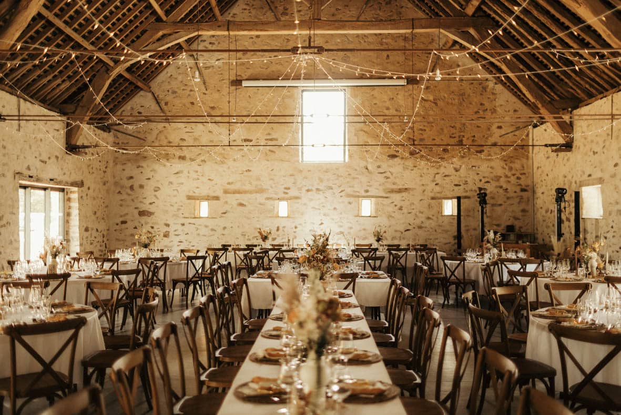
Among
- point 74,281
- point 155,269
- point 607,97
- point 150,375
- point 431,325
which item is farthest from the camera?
point 607,97

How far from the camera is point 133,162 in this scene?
13.5m

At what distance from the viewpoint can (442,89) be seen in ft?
43.8

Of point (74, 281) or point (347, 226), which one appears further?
point (347, 226)

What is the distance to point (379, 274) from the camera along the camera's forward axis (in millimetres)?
7062

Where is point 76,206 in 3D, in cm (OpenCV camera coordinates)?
(-532, -2, 1152)

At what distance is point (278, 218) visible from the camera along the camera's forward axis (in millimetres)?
13305

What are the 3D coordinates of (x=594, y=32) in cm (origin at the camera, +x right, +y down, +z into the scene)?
(465, -287, 831)

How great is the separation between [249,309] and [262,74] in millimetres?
8917

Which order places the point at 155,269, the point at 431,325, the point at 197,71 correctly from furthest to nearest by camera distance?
the point at 197,71
the point at 155,269
the point at 431,325

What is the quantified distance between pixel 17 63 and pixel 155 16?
4.04 meters

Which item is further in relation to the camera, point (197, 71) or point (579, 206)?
point (197, 71)

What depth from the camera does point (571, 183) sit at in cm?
1103

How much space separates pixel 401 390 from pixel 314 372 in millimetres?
1985

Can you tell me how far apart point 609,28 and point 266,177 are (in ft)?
27.4

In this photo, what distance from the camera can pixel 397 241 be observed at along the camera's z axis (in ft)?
43.5

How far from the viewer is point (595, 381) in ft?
11.3

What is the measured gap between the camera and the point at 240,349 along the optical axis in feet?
13.4

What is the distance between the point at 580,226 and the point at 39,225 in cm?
1118

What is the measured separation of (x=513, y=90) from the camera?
13109 mm

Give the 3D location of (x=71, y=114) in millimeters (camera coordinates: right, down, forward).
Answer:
(-5172, -2018, 10961)

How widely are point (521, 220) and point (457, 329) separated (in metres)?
11.3

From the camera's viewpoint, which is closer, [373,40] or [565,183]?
[565,183]
